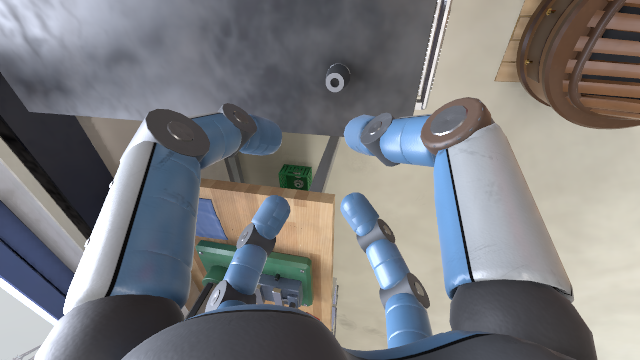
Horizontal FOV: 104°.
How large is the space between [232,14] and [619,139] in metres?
1.835

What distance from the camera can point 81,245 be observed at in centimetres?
75.7

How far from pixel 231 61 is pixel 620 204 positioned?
7.046ft

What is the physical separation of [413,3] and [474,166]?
304mm

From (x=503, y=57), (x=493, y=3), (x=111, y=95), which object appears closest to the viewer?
(x=111, y=95)

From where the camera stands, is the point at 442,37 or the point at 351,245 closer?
the point at 442,37

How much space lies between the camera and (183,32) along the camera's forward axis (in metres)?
0.360

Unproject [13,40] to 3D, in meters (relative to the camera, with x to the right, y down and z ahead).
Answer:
(-0.520, -0.237, 0.426)

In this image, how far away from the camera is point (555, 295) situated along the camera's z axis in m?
0.047

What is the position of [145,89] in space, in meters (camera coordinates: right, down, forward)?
(-0.298, -0.155, 0.429)

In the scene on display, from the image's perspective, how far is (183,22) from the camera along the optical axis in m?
0.352

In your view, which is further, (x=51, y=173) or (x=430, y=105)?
(x=430, y=105)

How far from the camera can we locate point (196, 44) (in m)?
0.367

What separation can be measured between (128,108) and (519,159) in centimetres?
173.8

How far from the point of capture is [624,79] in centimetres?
80.0

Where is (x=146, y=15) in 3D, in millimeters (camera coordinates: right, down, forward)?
(-247, -234, 357)

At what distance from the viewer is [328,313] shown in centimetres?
112.3

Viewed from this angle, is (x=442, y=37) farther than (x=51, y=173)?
No

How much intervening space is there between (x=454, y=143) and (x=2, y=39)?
0.720m

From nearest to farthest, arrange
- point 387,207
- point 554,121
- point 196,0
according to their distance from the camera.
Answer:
point 196,0 < point 554,121 < point 387,207

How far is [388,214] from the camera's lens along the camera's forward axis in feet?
5.993

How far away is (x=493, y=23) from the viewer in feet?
3.549

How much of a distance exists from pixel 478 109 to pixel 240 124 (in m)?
0.097
